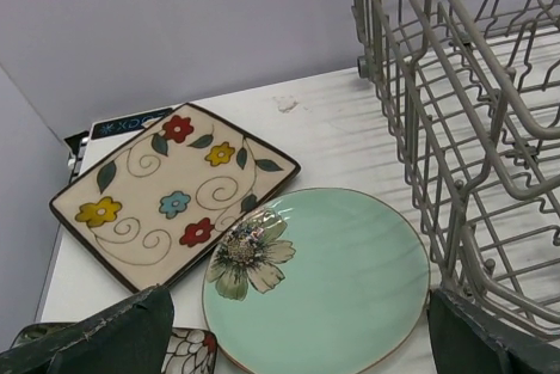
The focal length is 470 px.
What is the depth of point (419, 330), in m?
0.381
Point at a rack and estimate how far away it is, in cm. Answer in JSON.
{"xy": [542, 97], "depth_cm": 50.9}
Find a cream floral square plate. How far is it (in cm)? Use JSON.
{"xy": [158, 202], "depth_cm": 51.1}
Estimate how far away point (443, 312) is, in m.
0.131
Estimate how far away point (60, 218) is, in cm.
51.0
